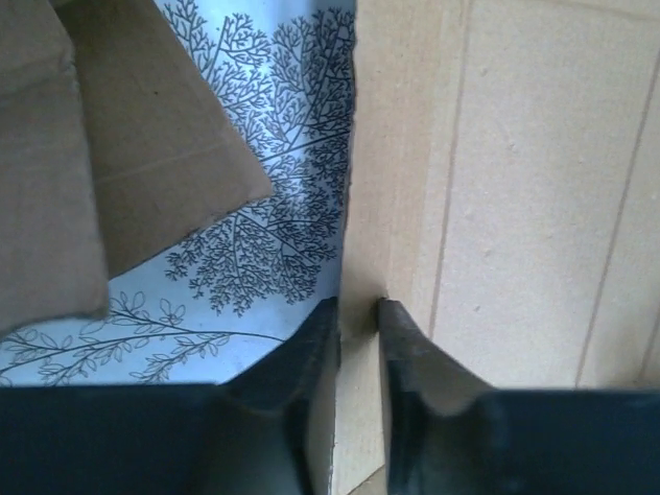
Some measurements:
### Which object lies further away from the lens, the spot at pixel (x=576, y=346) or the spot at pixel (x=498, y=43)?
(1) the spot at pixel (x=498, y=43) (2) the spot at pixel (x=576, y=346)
2

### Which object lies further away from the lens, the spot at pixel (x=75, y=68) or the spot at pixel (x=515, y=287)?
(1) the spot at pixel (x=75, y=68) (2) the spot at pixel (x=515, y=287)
2

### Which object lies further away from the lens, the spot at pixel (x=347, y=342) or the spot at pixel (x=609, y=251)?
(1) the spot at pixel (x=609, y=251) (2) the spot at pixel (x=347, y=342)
1

